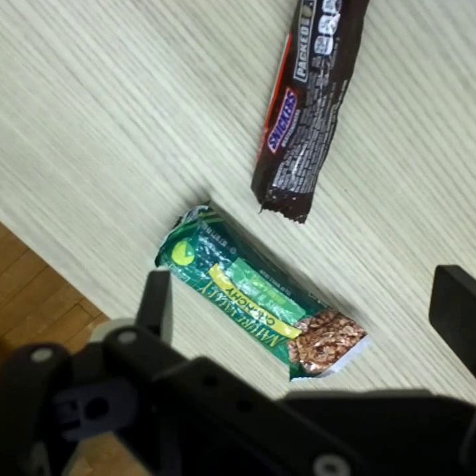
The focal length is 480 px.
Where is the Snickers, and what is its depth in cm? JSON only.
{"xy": [309, 112], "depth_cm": 22.9}
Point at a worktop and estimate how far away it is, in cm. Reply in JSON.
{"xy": [47, 153], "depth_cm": 27.6}
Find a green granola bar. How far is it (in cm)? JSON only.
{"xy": [254, 299], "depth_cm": 27.7}
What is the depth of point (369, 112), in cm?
25.4
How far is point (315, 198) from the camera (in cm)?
27.5
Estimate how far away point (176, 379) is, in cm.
9.1
